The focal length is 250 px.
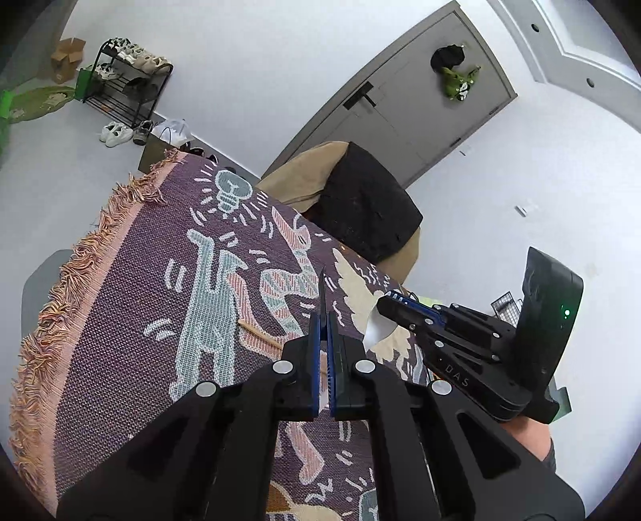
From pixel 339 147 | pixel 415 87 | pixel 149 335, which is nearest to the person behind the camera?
pixel 149 335

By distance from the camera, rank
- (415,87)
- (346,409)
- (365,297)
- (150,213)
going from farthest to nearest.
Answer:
1. (415,87)
2. (365,297)
3. (150,213)
4. (346,409)

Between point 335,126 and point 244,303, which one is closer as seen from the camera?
point 244,303

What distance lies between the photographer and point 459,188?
1.349 meters

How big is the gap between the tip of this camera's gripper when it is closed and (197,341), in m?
0.172

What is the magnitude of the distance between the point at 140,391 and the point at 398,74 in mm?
1751

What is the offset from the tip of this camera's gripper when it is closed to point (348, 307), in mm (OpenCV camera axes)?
(53, 60, 323)

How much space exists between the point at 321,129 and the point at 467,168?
100.2 cm

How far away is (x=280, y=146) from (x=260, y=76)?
0.514 meters

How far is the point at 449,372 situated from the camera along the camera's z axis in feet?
0.402

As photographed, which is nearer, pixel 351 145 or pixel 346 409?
pixel 346 409

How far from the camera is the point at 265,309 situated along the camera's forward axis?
0.319 metres

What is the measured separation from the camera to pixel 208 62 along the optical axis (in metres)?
1.055

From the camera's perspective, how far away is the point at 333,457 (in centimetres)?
24.1

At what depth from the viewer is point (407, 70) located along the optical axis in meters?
1.151

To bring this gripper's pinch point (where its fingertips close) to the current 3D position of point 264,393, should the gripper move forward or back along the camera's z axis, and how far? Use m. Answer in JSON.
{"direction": "back", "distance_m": 0.064}

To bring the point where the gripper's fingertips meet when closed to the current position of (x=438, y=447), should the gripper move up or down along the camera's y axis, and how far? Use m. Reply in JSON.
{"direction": "down", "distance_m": 0.019}

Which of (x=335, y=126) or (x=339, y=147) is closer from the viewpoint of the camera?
(x=339, y=147)

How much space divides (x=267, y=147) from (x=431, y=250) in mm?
1249

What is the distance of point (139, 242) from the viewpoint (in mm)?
233

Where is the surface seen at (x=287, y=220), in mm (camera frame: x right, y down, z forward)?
(-65, -71, 474)

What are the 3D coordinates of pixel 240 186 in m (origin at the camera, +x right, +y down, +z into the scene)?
(-0.149, -0.132, 0.432)

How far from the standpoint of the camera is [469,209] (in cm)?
122.1

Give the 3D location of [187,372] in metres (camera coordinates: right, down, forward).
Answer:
(-0.132, 0.115, 0.200)

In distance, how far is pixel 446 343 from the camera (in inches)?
5.85

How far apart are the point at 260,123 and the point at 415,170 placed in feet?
3.828

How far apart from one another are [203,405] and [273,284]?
0.300 m
